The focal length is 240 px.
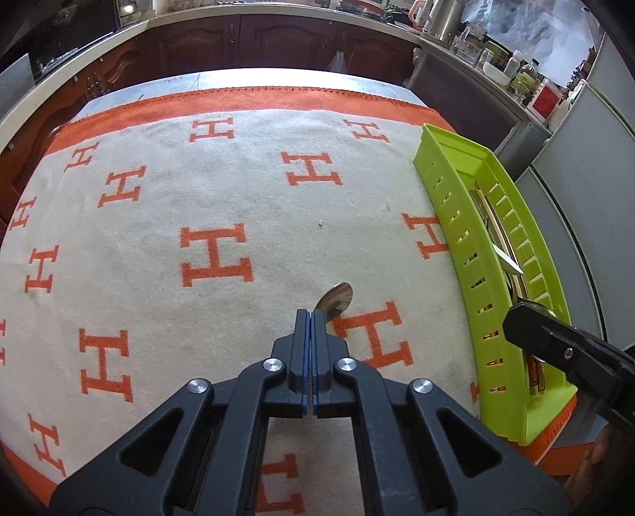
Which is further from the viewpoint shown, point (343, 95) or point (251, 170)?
point (343, 95)

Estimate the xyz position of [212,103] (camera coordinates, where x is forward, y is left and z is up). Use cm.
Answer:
(24.7, 12.3, 18.2)

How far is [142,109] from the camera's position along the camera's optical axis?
22.9 cm

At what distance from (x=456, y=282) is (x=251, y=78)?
387mm

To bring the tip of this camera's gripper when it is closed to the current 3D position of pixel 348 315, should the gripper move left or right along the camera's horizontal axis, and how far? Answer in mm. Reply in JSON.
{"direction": "right", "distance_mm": 24}

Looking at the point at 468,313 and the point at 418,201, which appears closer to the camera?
the point at 468,313

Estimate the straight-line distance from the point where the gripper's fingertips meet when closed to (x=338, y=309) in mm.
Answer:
20

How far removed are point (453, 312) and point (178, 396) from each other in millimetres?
181

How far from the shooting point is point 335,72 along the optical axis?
795mm

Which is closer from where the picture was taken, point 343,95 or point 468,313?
point 468,313

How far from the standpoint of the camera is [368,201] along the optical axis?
0.654ft

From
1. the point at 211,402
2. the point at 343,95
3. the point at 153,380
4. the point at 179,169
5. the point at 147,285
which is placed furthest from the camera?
the point at 343,95

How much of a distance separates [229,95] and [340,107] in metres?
0.147

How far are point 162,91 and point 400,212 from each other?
383mm

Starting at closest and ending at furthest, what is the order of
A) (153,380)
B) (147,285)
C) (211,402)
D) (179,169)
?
(211,402)
(153,380)
(147,285)
(179,169)

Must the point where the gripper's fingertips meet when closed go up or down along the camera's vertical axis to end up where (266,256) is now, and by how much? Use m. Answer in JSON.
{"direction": "up", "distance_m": 0.030}

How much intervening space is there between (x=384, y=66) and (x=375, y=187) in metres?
0.977

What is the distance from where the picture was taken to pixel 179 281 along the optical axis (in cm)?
13.8

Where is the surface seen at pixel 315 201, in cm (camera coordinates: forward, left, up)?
(18.9, -0.3, 3.7)

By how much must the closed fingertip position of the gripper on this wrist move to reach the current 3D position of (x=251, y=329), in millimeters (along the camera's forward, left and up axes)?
(2, 34, -11)

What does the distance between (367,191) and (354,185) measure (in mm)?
12

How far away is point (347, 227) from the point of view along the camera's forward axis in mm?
181

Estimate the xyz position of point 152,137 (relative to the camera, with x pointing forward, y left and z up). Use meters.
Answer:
(0.202, 0.170, 0.120)

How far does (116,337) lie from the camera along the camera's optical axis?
4.30 inches

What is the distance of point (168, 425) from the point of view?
48mm

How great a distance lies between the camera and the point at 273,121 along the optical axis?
0.785 feet

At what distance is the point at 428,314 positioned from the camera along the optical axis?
6.12 inches
